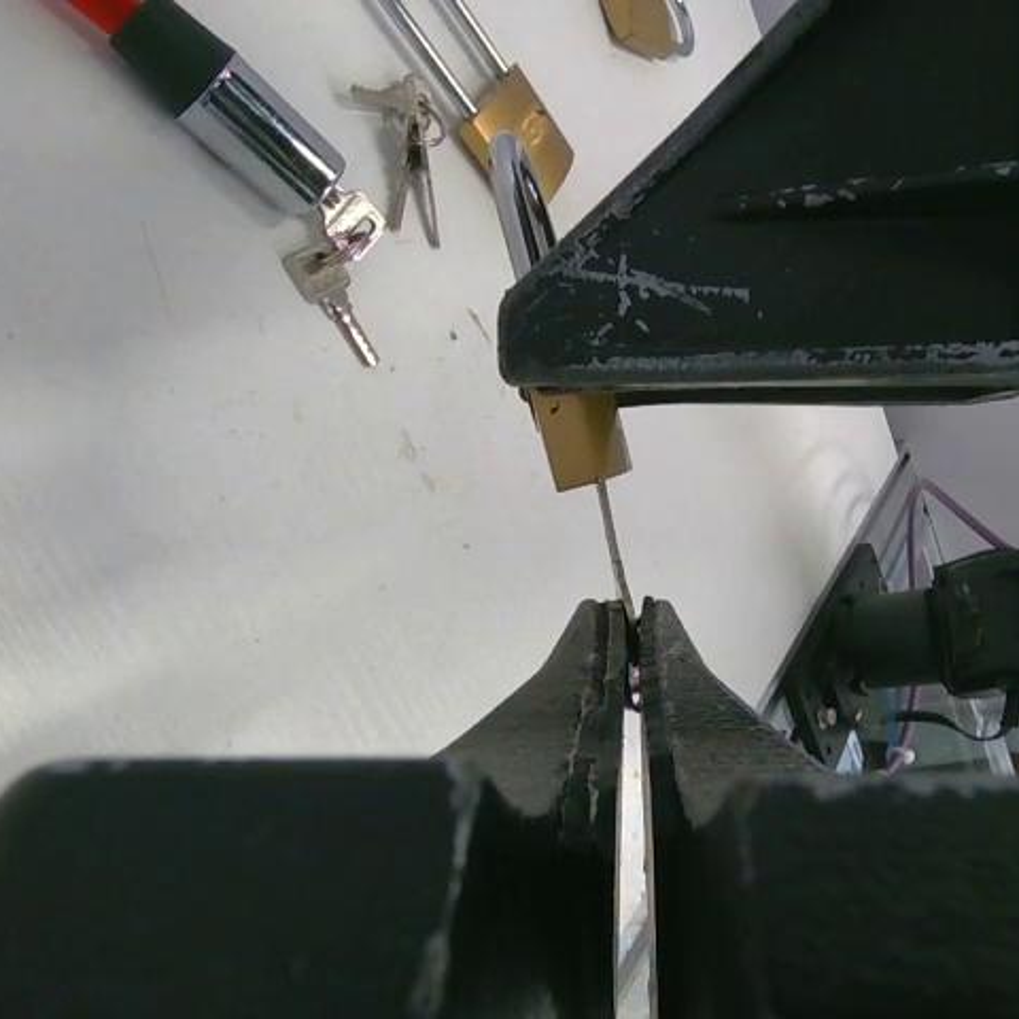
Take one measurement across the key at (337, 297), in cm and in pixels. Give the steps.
True span ≈ 4.0 cm
Endpoints: (305, 249), (379, 360)
Apparent span = √((379 − 305)² + (360 − 249)²) = 133 px
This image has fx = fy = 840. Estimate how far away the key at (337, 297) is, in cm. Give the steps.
Depth = focal length × true span ÷ apparent span = 840 × 4.0 ÷ 133 = 25.3 cm
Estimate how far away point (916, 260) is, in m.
0.108
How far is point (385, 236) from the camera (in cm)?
29.1
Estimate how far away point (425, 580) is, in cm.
27.5
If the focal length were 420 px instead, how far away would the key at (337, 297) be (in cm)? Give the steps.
Depth = focal length × true span ÷ apparent span = 420 × 4.0 ÷ 133 = 12.6 cm
